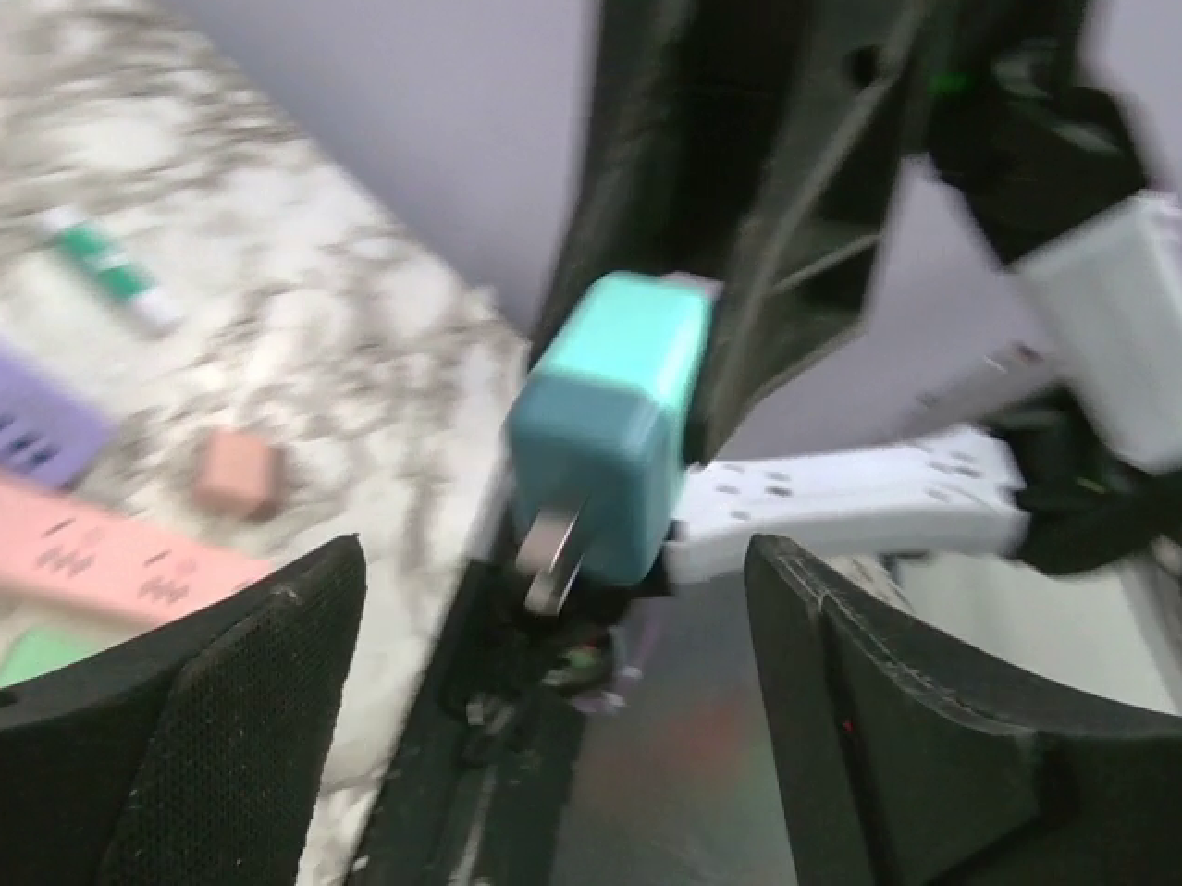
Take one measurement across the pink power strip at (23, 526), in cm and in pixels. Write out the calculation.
Real span ~ 4.5 cm
Edges: (2, 590), (37, 488)
Span in the image = sqrt((37 - 2)**2 + (590 - 488)**2) = 108 px
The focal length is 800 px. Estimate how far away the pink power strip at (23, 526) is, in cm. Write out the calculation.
Distance from the camera = focal length * real span / span in the image = 800 * 4.5 / 108 = 33.3 cm
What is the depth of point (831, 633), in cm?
9.9
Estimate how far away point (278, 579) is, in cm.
11.6
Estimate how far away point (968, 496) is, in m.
0.433
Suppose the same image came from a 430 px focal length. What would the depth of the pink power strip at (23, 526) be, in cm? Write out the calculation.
Distance from the camera = focal length * real span / span in the image = 430 * 4.5 / 108 = 17.9 cm
